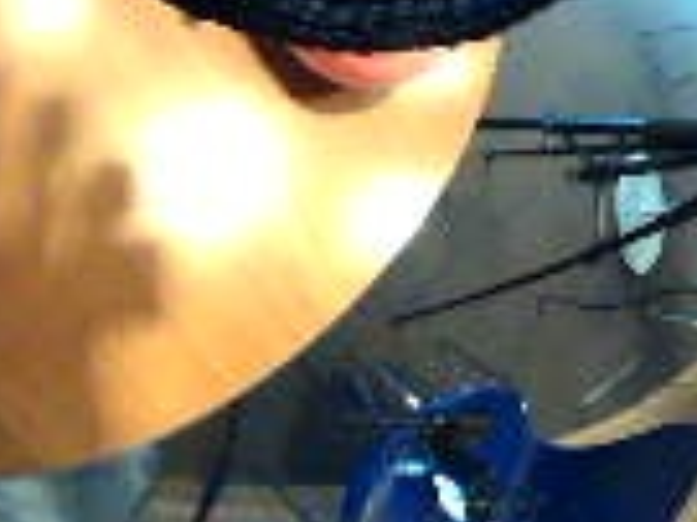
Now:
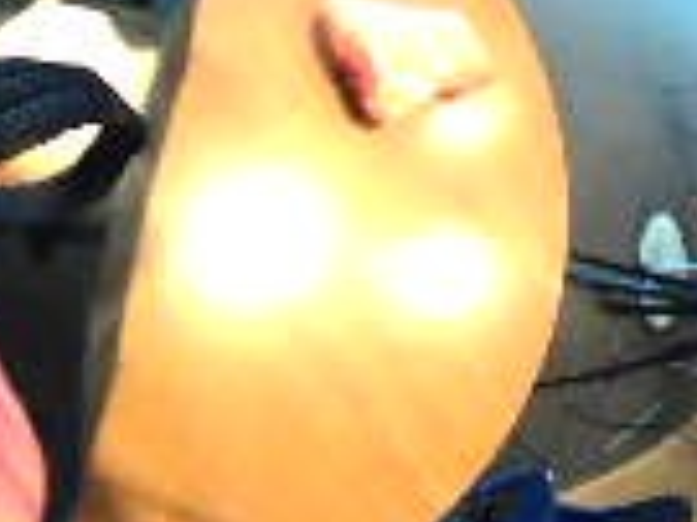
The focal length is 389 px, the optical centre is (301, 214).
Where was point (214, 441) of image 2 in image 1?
out of view
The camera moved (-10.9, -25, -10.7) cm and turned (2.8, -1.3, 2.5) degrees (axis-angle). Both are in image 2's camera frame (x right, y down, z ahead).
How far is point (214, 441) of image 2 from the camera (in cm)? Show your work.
Match in image 1: out of view, so can't triangulate
Depth ≈ 28.9 cm
